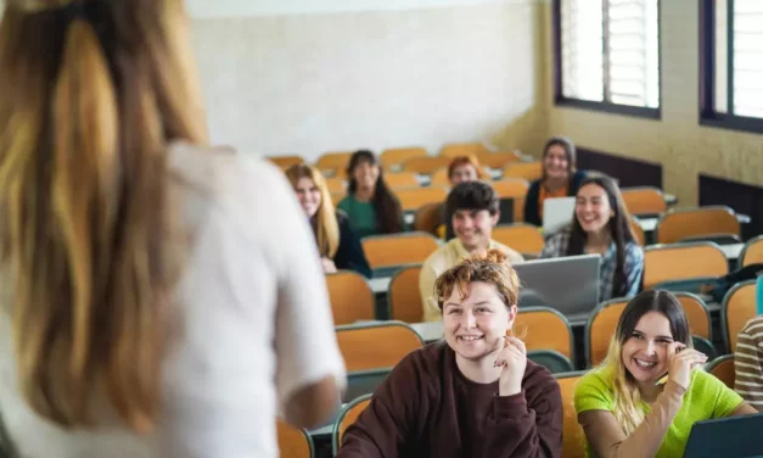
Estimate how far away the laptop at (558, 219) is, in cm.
542.6
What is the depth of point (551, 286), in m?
4.07
